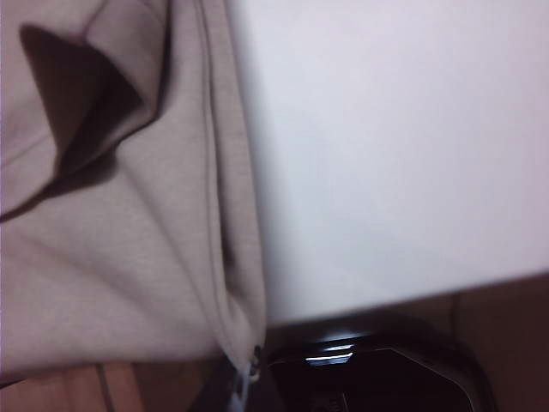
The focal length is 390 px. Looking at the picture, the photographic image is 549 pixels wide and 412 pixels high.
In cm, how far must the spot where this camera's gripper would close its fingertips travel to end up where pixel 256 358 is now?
0.8

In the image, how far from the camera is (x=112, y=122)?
0.140m

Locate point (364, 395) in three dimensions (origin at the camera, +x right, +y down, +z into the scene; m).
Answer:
(0.168, 0.374, 0.770)

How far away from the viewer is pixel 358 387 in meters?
0.776

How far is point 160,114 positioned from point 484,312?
822mm

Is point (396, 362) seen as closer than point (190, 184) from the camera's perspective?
No

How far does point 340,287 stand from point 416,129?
0.163 feet

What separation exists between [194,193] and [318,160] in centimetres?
4.1

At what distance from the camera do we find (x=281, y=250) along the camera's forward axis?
0.405 ft

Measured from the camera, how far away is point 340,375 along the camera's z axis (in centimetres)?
79.4

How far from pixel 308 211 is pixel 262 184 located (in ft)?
0.059

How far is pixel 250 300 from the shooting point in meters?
0.116

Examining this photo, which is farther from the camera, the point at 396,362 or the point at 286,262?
the point at 396,362

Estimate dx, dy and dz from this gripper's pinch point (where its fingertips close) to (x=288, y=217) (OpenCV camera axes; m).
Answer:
(0.012, -0.033, 0.026)

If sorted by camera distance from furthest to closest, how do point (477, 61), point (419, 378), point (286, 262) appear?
point (419, 378) > point (286, 262) > point (477, 61)

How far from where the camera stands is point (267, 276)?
126mm

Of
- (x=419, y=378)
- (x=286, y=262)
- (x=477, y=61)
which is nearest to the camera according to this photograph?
(x=477, y=61)

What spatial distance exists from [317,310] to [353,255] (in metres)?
0.021

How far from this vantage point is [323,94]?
114mm

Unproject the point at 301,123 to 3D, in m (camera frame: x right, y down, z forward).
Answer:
(0.007, -0.025, 0.118)

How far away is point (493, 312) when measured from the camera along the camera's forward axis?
77.1 centimetres

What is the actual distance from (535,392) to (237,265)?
86.7 centimetres

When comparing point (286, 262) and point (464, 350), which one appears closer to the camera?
point (286, 262)

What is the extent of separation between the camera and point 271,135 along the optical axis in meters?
0.123

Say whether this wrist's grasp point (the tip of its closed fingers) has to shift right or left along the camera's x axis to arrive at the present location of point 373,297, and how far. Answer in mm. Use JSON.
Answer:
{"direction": "right", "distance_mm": 36}

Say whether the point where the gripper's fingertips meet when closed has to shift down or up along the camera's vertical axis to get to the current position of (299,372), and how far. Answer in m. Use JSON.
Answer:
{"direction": "down", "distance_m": 0.321}

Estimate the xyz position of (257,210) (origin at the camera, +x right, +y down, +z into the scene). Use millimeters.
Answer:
(-7, 2, 126)
